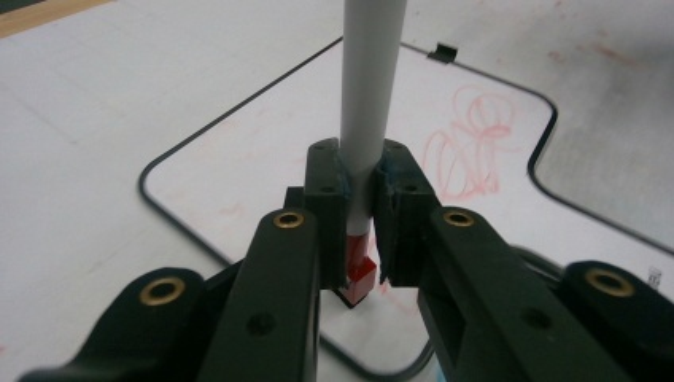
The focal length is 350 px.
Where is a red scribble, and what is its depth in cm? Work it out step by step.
Pixel: (461, 147)
Edges: (431, 135), (494, 155)
Span in the image = √((494 − 431)² + (155 − 135)²) = 66 px
Actual span ≈ 3.6 cm
Distance = focal length × actual span ÷ span in the image = 350 × 3.6 ÷ 66 = 19.1 cm
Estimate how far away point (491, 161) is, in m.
0.185
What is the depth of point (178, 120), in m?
0.208
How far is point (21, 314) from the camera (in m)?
0.133
